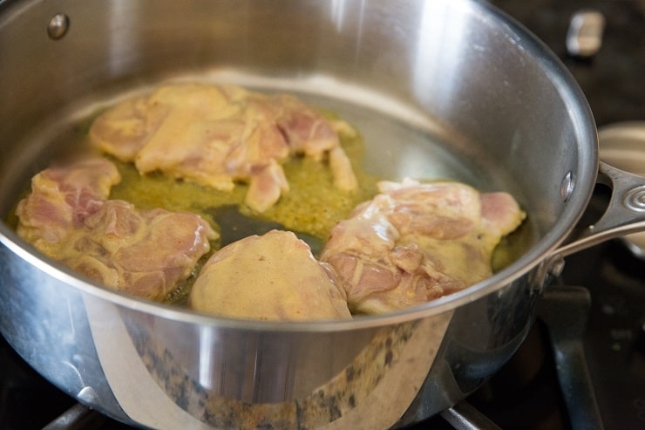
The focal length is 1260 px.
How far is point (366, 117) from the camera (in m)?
0.707
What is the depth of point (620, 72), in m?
0.758
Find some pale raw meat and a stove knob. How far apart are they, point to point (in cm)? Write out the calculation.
Pale raw meat: at (220, 139), depth ≈ 65.2 cm
Stove knob: at (585, 33), depth ≈ 75.0 cm
Difference in the image plane ≈ 22.1 cm
Depth difference = 75.0 - 65.2 = 9.8 cm
Distance = √(difference in the image plane² + depth difference²) = √(22.1² + 9.8²) = 24.2 cm
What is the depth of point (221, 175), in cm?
64.7
